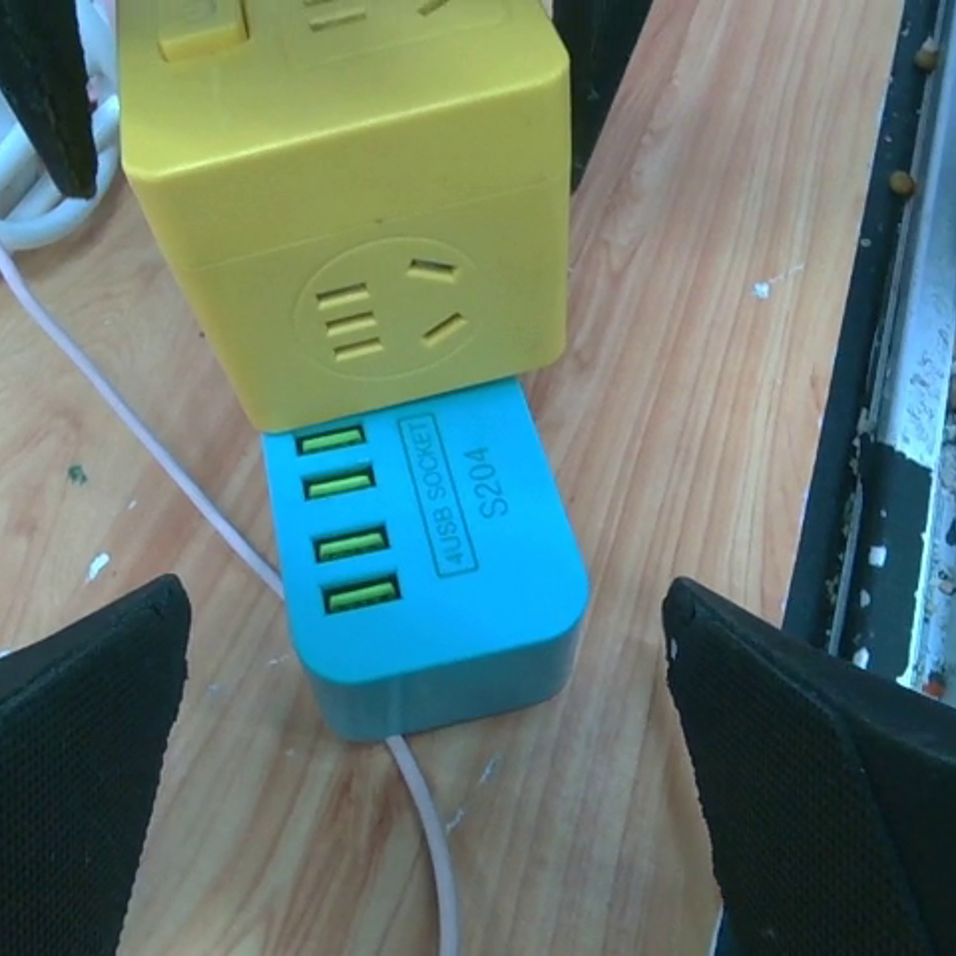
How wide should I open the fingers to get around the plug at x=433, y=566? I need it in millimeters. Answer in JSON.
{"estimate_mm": 48}

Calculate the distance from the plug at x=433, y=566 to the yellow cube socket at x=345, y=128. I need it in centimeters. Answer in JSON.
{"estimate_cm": 6.8}

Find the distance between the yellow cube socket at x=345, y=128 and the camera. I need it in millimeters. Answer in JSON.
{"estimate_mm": 106}

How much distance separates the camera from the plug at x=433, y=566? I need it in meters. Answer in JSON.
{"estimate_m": 0.140}

